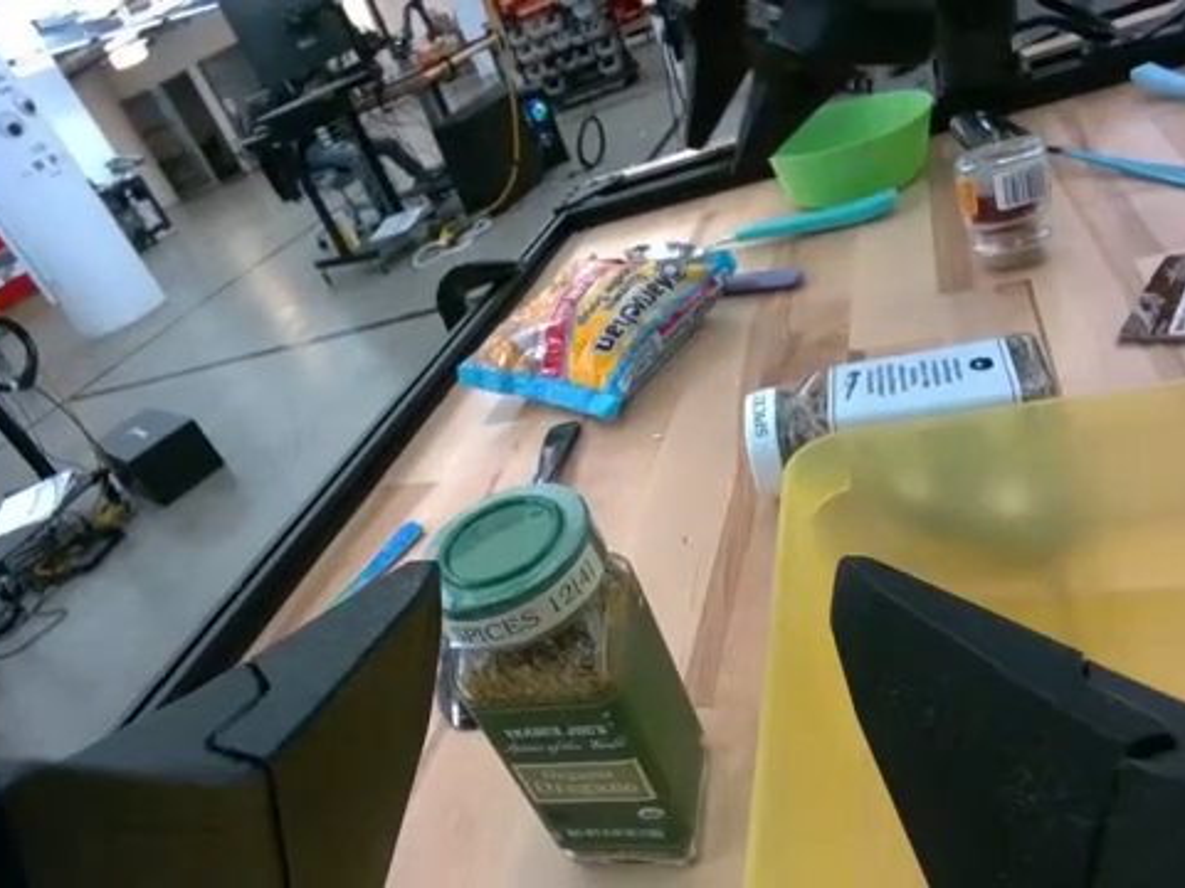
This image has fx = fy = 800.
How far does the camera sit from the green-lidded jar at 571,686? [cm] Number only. 19.3
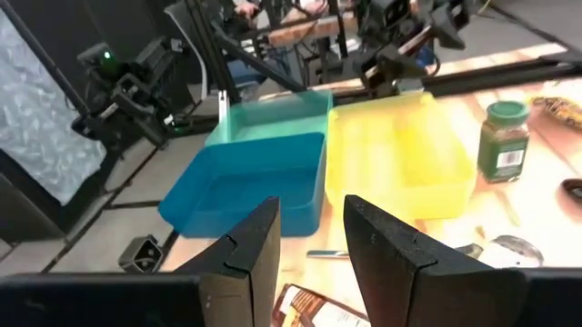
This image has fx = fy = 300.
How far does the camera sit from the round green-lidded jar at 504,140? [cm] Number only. 37.2
